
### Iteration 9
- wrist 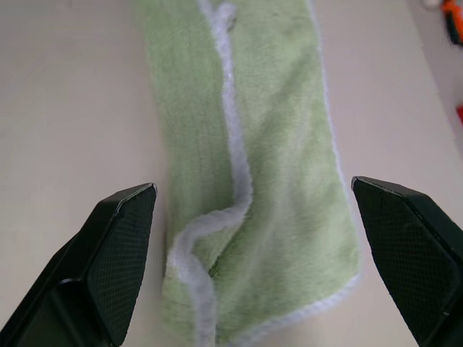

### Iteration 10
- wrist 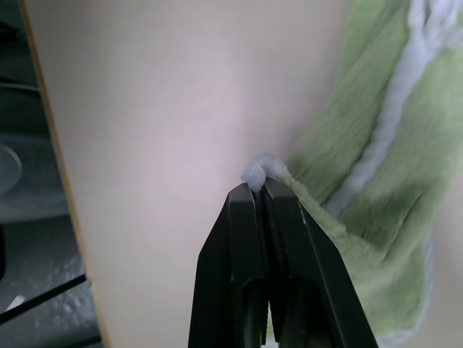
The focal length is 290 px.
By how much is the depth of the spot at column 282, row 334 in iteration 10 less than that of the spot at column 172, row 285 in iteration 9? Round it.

7 centimetres

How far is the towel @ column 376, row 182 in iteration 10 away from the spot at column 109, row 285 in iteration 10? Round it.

14 centimetres

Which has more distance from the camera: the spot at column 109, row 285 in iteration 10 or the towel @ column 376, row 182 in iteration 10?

The spot at column 109, row 285 in iteration 10

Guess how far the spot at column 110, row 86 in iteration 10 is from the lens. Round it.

16 centimetres

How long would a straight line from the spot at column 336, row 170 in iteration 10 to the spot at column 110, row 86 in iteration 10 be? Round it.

13 centimetres

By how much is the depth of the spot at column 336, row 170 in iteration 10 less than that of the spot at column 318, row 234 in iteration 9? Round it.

9 centimetres

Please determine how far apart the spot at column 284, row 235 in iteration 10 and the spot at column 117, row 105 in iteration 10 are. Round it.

13 centimetres

